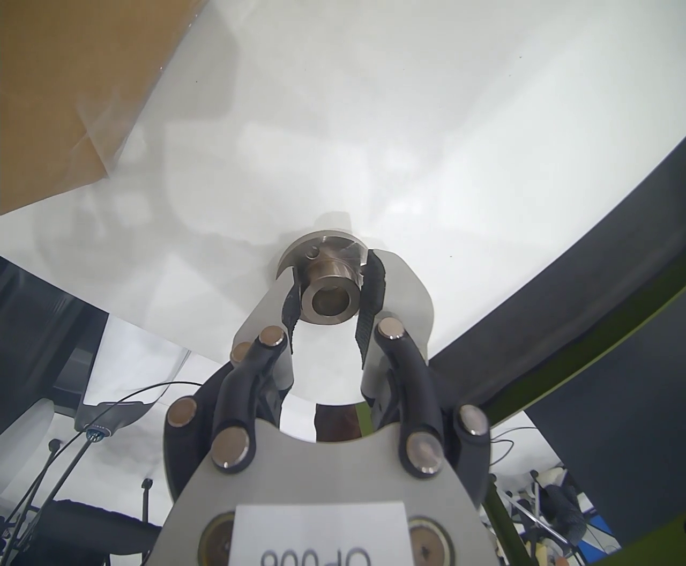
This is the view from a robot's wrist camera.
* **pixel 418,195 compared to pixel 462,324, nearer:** Pixel 418,195.
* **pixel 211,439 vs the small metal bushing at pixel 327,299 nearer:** Pixel 211,439.
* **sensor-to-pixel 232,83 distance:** 100 mm.
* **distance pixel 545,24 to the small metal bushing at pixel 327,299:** 155 mm.
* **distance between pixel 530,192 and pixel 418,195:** 63 mm.
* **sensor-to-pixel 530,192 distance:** 130 mm.
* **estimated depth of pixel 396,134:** 113 mm.
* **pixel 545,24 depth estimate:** 93 mm.
